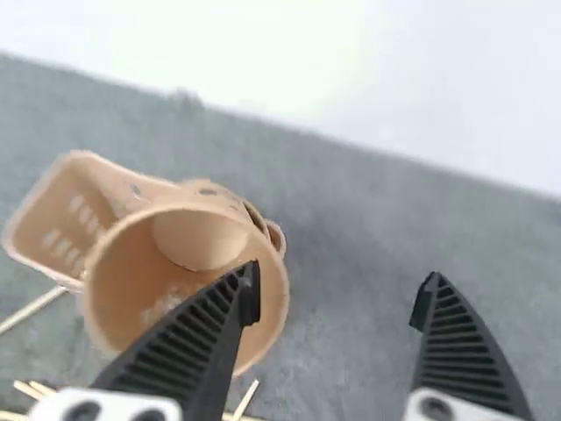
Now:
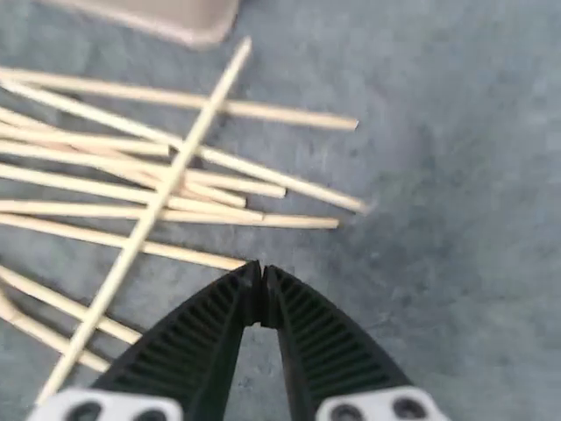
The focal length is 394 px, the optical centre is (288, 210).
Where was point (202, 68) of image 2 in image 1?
[229, 394]
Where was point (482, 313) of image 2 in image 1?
out of view
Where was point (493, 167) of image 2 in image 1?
out of view
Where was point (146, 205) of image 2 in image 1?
out of view
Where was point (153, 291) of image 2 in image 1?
out of view
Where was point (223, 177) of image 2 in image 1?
out of view
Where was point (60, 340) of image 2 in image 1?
out of view
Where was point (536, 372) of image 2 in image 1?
out of view
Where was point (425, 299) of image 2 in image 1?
out of view
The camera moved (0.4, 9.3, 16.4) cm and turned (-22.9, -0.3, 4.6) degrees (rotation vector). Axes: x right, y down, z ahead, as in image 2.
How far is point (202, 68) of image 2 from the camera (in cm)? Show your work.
In image 1: (229, 394)
Lens distortion: small
Corrected for the turn = (229, 394) rotated by (22.9, 0.3, -4.6) degrees = (244, 228)
Disparity in y = 228 - 68 = 160 px
Pixels from centre = 228 - 210 = 18 px
Depth = (focal length * move down - pixels from centre * move ahead) / disparity = (394 * 9.3 - 18 * 16.4) / 160 = (3664.2 - 295.2) / 160 = 3369 / 160 = 21.1 cm
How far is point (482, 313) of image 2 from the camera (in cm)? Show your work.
In image 1: out of view, so can't triangulate
Depth by eye: about 20.5 cm
